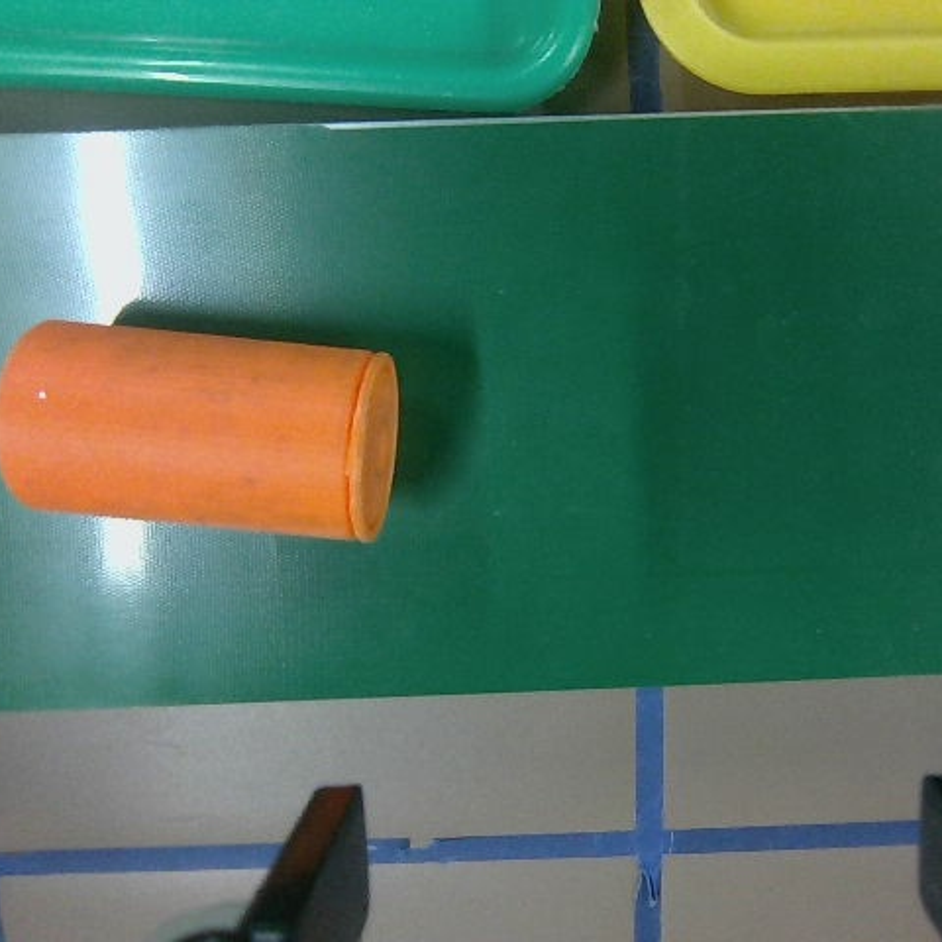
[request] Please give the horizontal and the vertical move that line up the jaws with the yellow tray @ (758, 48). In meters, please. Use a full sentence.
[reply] Aiming the tool tip at the yellow tray without moving forward requires 0.042 metres right and 0.166 metres up.
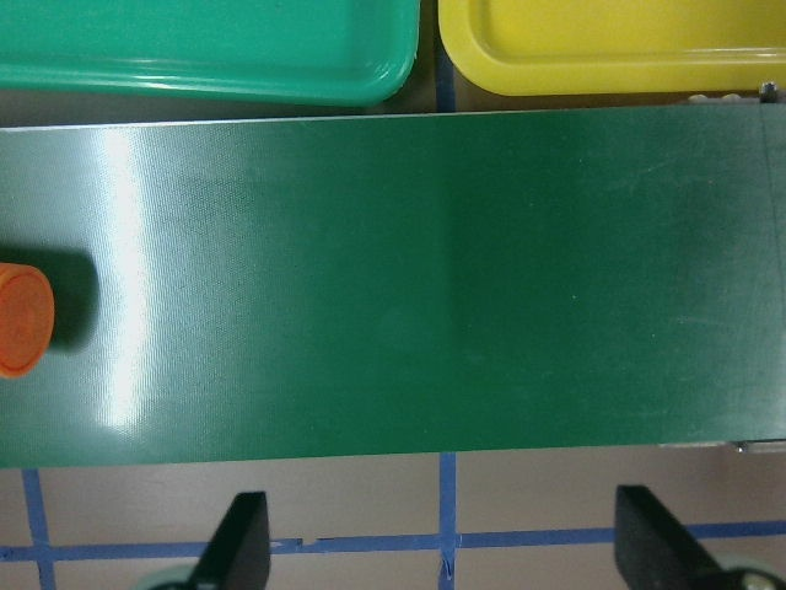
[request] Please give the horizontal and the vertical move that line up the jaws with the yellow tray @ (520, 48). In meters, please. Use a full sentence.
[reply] Aiming the tool tip at the yellow tray without moving forward requires 0.052 metres right and 0.169 metres up.
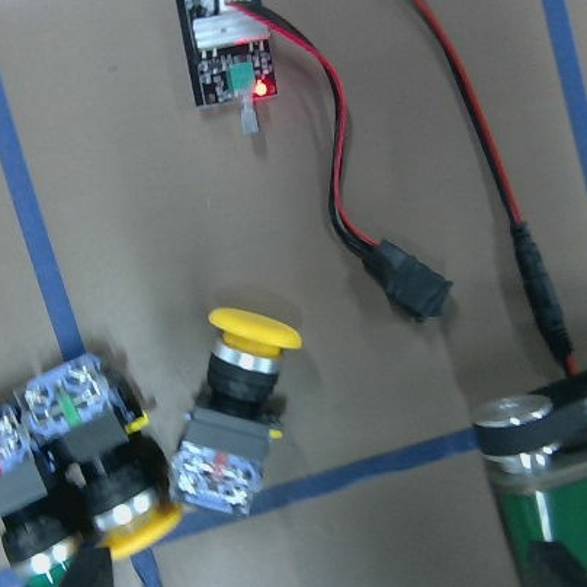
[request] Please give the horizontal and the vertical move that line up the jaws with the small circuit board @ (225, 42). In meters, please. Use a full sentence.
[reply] Aiming the tool tip at the small circuit board @ (225, 42) without moving forward requires 0.028 metres left and 0.156 metres up.
